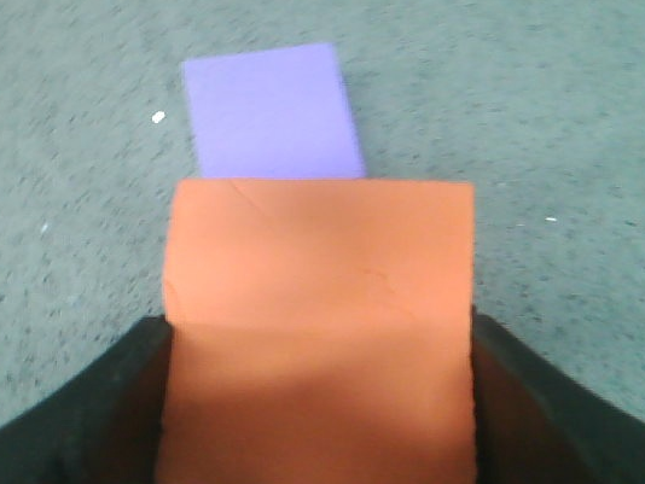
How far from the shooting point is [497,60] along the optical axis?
30.9cm

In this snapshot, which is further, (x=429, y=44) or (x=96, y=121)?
(x=429, y=44)

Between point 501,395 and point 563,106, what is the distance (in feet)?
0.809

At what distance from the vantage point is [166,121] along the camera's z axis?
0.291 m

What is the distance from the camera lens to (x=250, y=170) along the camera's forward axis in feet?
0.722

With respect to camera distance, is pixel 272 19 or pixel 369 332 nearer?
pixel 369 332

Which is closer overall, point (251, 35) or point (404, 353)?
point (404, 353)

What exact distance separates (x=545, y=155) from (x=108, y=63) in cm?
22.5

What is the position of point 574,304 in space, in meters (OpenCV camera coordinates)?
(0.114, 0.028, 0.274)

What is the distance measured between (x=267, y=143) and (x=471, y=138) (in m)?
0.120

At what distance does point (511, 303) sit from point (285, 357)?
7.41 inches

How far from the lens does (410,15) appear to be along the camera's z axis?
0.315m

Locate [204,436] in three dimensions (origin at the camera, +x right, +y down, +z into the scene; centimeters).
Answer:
(-2.1, 3.4, 10.7)

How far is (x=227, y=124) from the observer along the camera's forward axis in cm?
22.6

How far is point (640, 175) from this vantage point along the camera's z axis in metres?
0.293

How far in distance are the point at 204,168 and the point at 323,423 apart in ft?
0.446

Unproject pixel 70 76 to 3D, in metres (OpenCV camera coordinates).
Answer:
(-0.127, -0.084, 0.297)

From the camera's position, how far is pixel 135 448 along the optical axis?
95 mm

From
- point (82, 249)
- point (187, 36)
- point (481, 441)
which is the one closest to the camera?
point (481, 441)

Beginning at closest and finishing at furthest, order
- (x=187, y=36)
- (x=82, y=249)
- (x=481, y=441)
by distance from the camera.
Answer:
1. (x=481, y=441)
2. (x=82, y=249)
3. (x=187, y=36)

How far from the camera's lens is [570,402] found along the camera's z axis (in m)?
0.083

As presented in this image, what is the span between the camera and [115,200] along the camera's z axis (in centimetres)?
27.9

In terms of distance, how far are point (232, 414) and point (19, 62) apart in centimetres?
26.6
